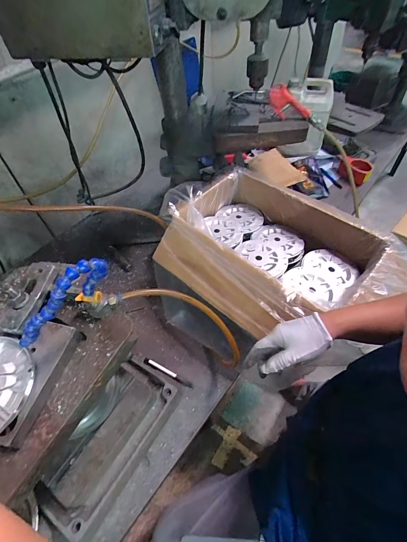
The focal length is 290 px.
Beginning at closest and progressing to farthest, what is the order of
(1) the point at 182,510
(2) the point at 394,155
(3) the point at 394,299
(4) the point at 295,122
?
(3) the point at 394,299
(1) the point at 182,510
(4) the point at 295,122
(2) the point at 394,155

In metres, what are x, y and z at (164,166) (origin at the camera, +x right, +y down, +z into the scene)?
(-0.131, -0.349, 0.959)

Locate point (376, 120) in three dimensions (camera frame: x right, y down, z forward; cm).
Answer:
(77.9, -67.9, 130.3)

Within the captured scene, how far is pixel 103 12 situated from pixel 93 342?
1.828ft

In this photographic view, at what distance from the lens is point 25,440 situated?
0.360m

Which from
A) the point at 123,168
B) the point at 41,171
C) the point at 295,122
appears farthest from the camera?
the point at 123,168

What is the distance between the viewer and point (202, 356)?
28.98 inches

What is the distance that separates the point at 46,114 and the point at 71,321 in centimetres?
84.5

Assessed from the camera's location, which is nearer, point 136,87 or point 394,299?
point 394,299

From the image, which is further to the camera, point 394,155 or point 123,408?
point 394,155

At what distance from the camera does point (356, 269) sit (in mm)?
691

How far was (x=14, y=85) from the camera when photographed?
86.5 centimetres

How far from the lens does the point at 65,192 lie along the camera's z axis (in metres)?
1.164

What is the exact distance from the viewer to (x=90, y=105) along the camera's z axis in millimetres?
1022

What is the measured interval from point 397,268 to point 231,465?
3.000ft

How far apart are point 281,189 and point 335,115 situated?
86.2 cm

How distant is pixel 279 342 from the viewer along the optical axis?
17.93 inches

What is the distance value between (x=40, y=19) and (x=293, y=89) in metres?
0.808

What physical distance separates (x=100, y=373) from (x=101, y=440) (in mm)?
254

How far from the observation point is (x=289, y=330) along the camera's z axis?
45.9cm

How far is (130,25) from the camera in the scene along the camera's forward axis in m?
0.514

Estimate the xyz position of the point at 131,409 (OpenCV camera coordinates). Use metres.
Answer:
(-0.148, 0.285, 0.590)

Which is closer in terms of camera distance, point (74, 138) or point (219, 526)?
point (219, 526)
